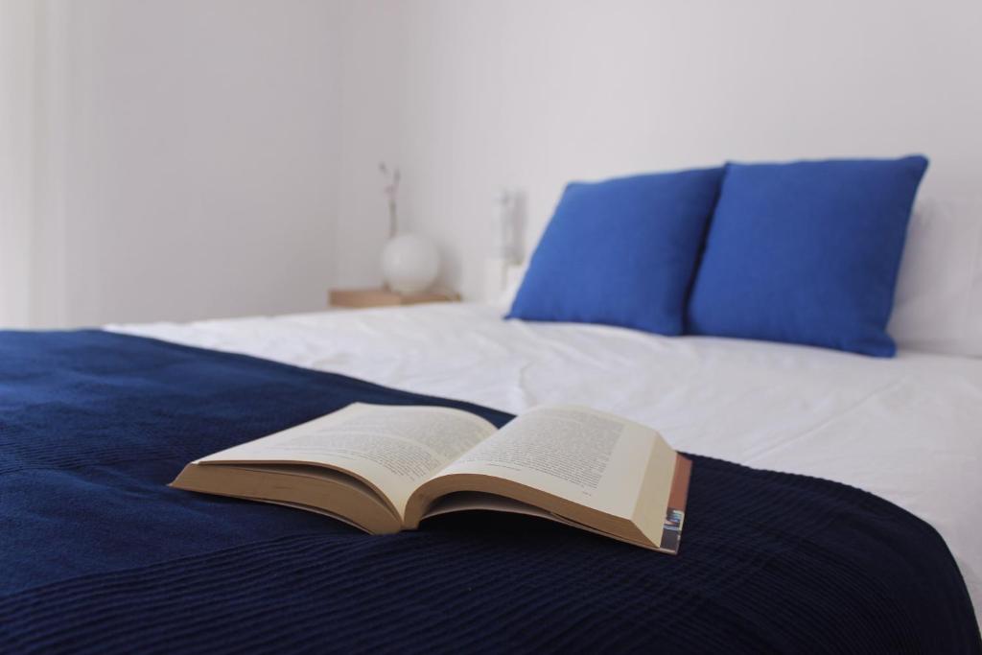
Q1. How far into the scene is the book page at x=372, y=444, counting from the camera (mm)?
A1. 612 millimetres

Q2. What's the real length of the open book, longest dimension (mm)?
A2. 246 millimetres

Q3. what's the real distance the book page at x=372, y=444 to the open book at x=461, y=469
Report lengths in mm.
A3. 63 millimetres

